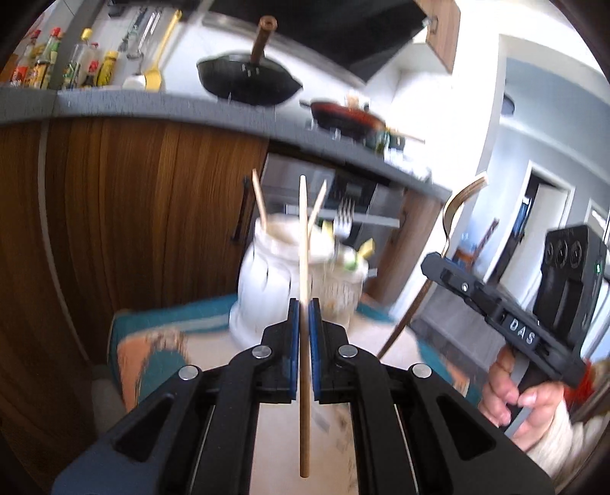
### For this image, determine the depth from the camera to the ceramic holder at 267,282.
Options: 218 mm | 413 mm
218 mm

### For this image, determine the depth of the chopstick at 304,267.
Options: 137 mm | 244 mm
137 mm

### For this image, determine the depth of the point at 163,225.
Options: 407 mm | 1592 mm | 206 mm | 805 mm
407 mm

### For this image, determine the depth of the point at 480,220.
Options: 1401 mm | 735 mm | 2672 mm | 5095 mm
2672 mm

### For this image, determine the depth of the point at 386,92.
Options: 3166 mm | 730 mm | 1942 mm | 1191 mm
1191 mm

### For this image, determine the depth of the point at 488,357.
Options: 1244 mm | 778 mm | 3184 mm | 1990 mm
1244 mm

